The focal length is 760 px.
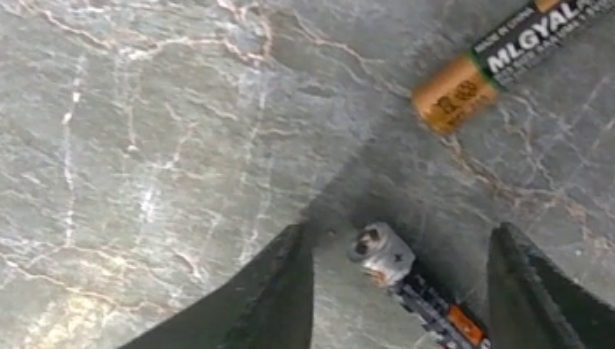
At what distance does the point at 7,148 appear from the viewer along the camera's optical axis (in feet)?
0.490

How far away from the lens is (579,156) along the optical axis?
0.139 metres

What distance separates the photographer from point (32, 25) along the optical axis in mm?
136

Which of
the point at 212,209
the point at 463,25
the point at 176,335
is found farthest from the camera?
the point at 212,209

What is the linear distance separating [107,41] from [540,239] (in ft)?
0.296

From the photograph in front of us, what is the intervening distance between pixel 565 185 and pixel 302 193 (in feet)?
0.168

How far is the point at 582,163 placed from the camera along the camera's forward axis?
0.140 meters

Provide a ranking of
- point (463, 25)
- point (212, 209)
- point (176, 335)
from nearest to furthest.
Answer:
1. point (176, 335)
2. point (463, 25)
3. point (212, 209)

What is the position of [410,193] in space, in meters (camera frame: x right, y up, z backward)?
(0.020, -0.004, -0.147)

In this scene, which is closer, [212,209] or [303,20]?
[303,20]

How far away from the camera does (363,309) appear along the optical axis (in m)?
0.163

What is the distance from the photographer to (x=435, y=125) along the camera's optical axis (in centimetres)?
13.3

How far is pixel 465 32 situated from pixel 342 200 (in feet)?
0.136

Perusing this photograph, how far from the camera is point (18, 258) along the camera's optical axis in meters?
0.163

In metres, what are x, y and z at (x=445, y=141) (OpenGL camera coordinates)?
(0.026, 0.006, -0.140)

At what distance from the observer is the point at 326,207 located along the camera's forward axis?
15.0 cm

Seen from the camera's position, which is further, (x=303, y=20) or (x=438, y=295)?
(x=438, y=295)

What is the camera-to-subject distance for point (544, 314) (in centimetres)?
9.3

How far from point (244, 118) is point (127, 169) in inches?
1.01

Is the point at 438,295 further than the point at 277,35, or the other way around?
the point at 438,295

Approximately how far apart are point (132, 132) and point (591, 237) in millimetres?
92

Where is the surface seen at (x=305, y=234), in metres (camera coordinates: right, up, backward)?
(0.000, -0.011, -0.142)
